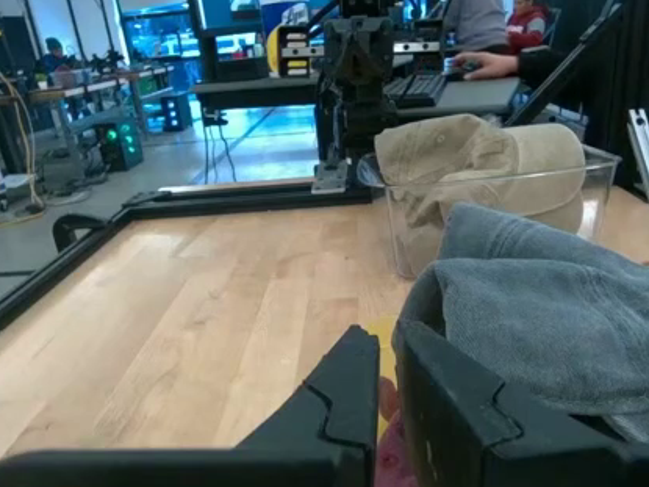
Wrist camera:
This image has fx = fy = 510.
which farther the point at (513, 472) or the point at (27, 157)	the point at (27, 157)
the point at (513, 472) to the point at (315, 434) dist	0.9 inches
depth reading for the point at (494, 232)	7.9 inches
the point at (133, 27) depth estimate	198.1 inches
deeper object, the point at (532, 245) vs the point at (452, 443)	the point at (532, 245)
3D distance between the point at (494, 232) and the point at (133, 27)	221.7 inches
